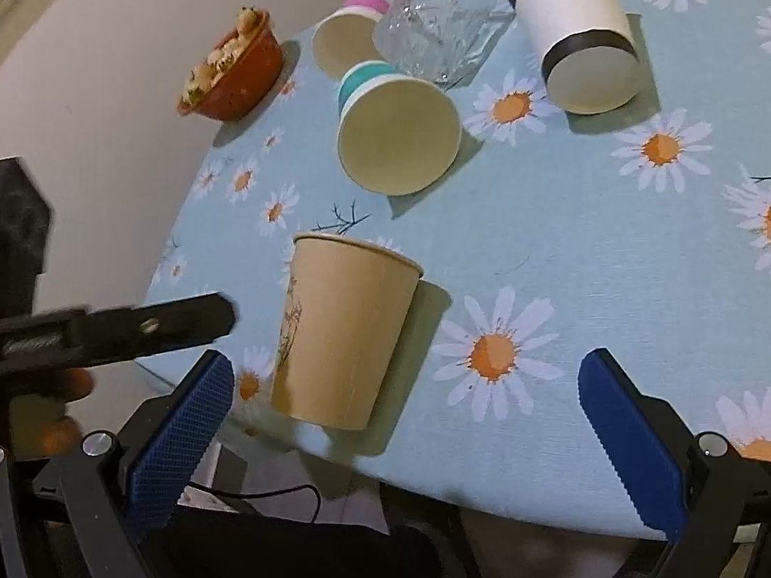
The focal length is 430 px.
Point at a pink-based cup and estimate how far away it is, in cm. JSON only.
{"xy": [343, 38], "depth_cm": 34.4}
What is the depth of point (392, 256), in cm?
19.8
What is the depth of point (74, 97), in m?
0.600
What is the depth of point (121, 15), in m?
0.664
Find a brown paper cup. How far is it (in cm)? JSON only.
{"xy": [351, 291], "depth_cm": 19.1}
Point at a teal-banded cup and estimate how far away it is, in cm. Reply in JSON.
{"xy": [398, 127], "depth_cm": 24.3}
